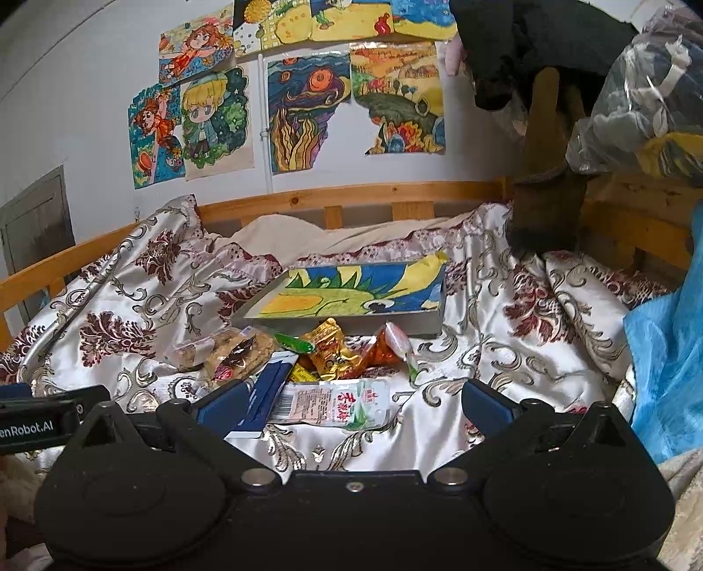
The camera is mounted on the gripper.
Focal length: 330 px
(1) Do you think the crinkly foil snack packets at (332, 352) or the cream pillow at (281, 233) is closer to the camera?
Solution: The crinkly foil snack packets
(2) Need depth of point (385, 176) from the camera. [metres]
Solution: 0.913 metres
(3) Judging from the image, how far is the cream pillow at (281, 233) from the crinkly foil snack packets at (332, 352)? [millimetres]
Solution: 522 millimetres
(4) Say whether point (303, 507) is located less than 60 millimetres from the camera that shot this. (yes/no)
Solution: Yes
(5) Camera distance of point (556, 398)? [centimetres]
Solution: 29.5 centimetres
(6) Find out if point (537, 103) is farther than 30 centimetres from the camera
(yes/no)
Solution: Yes
